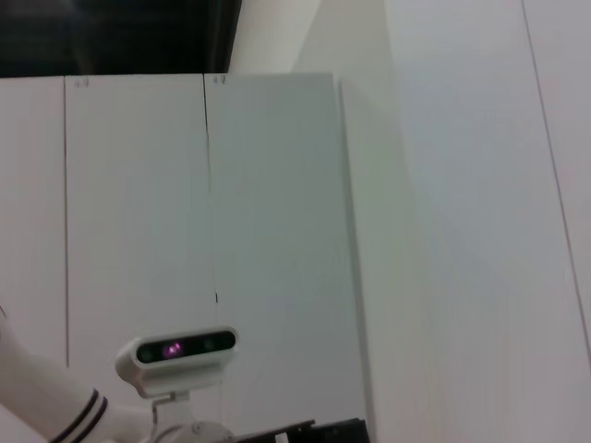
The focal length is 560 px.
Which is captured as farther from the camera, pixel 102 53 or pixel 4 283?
pixel 102 53

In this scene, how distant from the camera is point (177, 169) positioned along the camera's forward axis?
1.421 m

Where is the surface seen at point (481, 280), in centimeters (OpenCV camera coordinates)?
(28.1, 8.8, 87.7)

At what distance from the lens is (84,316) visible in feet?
4.382

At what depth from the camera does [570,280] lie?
0.700 m

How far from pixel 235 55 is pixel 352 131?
1553mm

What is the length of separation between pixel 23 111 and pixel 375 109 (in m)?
0.852

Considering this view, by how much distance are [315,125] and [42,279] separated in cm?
77.7

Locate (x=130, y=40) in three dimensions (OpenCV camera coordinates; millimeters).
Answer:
(-1034, -1111, 3409)

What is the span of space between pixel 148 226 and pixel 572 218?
0.998 metres

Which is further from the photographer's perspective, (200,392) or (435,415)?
(200,392)

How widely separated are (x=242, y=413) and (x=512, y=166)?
0.899m

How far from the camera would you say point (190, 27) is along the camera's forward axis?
10.965 feet

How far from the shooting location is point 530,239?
766mm

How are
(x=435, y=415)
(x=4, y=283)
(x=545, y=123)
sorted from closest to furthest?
(x=545, y=123)
(x=435, y=415)
(x=4, y=283)

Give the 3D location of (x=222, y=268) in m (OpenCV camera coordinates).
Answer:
(-0.200, 0.112, 1.405)

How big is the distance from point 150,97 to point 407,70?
69.1 cm

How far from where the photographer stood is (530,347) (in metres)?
0.775

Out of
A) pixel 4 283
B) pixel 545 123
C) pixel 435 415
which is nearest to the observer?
pixel 545 123

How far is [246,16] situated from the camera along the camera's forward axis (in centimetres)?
250.2

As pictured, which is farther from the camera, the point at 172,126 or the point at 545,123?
the point at 172,126

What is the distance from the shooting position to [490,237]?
851 millimetres

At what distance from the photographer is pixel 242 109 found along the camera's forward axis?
57.96 inches
